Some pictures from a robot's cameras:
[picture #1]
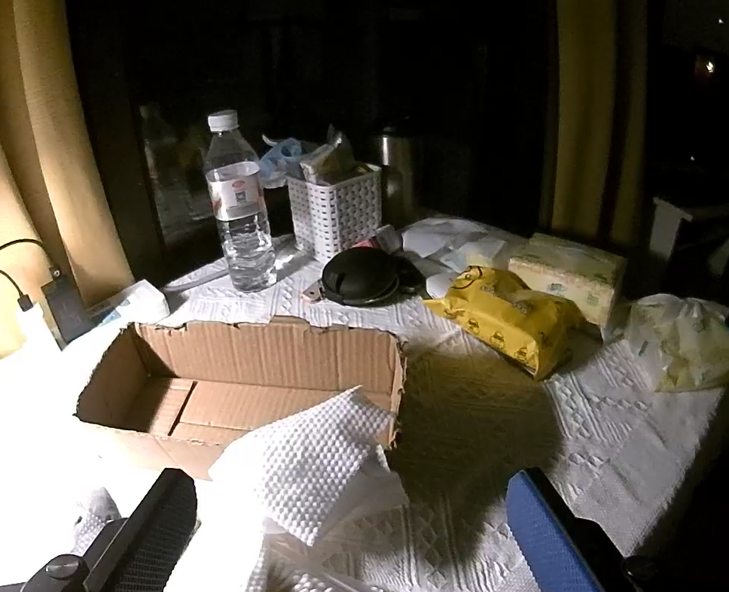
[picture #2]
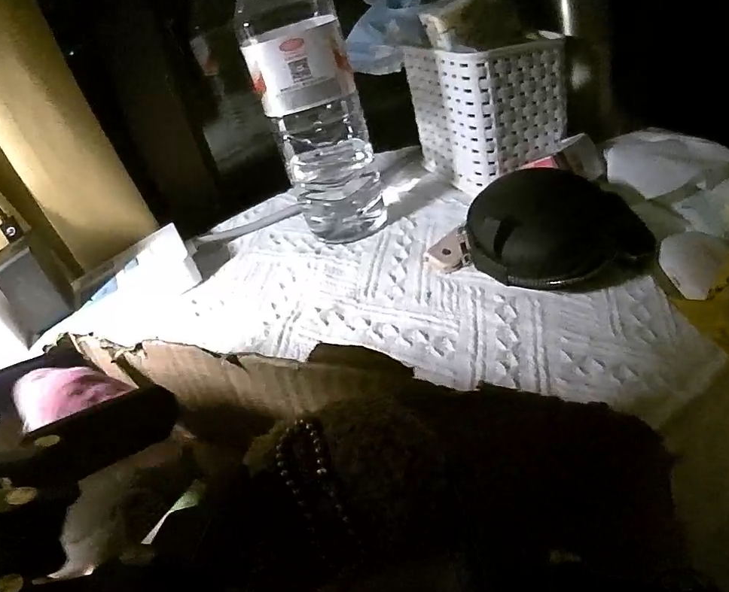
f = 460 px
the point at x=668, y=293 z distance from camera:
22.4 centimetres.
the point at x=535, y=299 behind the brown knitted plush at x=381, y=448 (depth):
13.8 centimetres.
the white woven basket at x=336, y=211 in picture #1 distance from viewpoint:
57.4 centimetres.
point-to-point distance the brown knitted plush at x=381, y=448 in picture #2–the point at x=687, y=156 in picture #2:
30.9 centimetres.
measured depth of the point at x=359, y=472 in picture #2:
10.6 centimetres.
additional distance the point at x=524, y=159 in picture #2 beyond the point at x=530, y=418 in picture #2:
20.1 centimetres.
